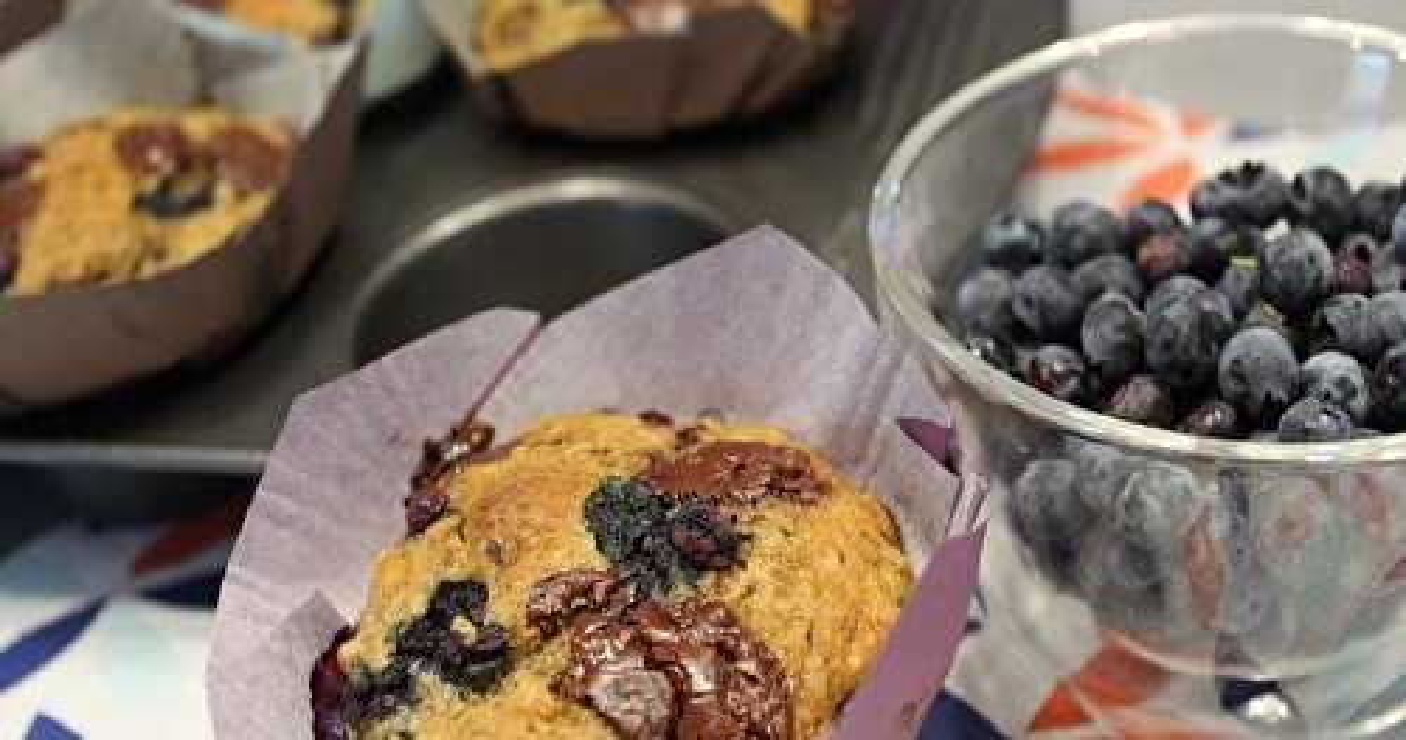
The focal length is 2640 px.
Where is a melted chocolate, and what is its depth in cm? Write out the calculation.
Pixel: (735, 474)
Edge pixels: (645, 471), (819, 482)
Size in the image = √((819 − 645)² + (482 − 471)²) = 174 px
Actual size ≈ 2.2 cm
Distance = focal length × actual size / size in the image = 2640 × 2.2 / 174 = 33.4 cm
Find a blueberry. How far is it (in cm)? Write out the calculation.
Pixel: (1050, 516)
Edge pixels: (1041, 460), (1064, 583)
Size in the image = √((1064 − 1041)² + (583 − 460)²) = 125 px
Actual size ≈ 1.6 cm
Distance = focal length × actual size / size in the image = 2640 × 1.6 / 125 = 33.8 cm
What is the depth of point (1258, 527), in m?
0.323
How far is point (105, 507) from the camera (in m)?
0.403
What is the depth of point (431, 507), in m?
0.330
